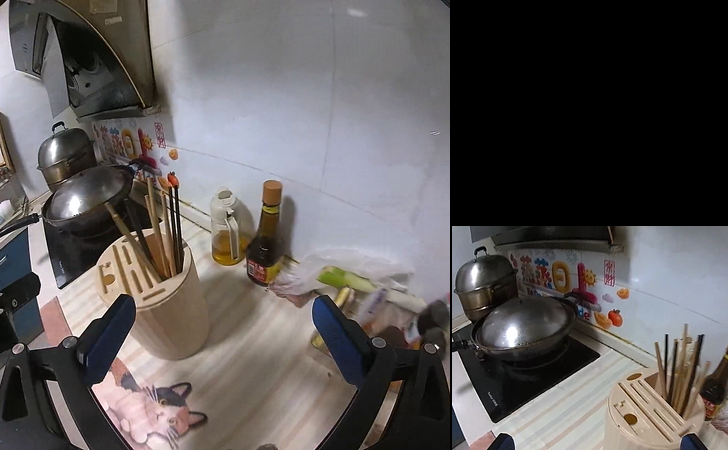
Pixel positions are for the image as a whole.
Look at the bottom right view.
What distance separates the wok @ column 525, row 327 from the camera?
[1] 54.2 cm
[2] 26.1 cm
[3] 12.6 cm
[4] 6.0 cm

1

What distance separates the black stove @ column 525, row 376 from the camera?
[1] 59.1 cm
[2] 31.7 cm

1

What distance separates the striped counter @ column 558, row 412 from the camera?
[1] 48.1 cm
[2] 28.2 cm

1

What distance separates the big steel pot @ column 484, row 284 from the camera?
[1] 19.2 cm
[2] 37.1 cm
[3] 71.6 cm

3

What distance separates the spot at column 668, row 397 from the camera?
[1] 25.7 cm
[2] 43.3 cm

1

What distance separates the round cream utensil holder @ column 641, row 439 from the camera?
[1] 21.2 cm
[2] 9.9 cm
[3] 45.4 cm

1

